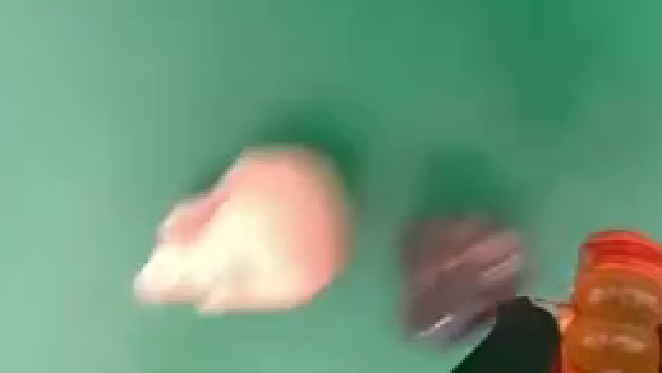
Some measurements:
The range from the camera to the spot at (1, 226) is 0.169 metres.
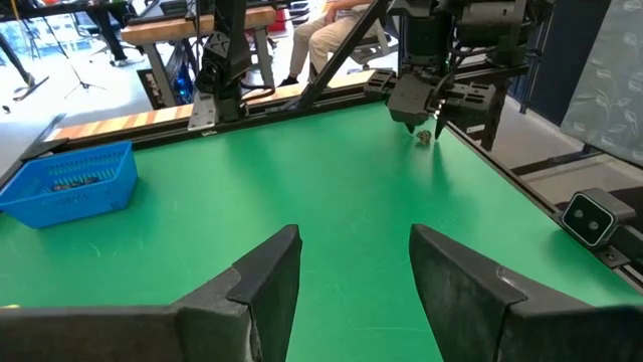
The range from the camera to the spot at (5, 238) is 0.439 metres.
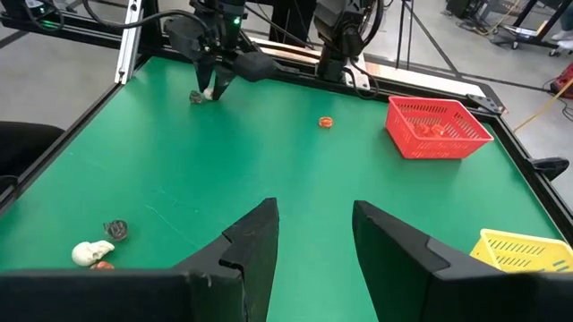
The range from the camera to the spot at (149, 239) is 0.315 metres.
